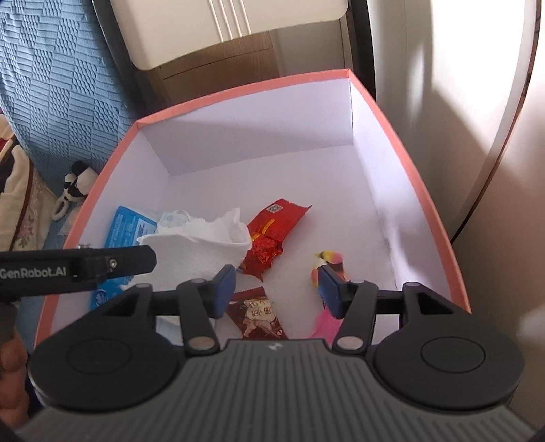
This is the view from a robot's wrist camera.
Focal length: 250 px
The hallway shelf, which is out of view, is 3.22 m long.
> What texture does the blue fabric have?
The blue fabric has a quilted, stitched-looking texture.
> Range to point (132, 174)?
29.2 centimetres
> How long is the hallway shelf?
3.22 m
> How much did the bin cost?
The photo can't show what the bin cost.
> Point (115, 238) closer than point (203, 120)?
yes
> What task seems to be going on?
The gripper seems to be picking items from, or placing them into, an open bin.
> I want the one farther from the camera, the dark red packet at (259, 316) or point (408, 194).
the dark red packet at (259, 316)
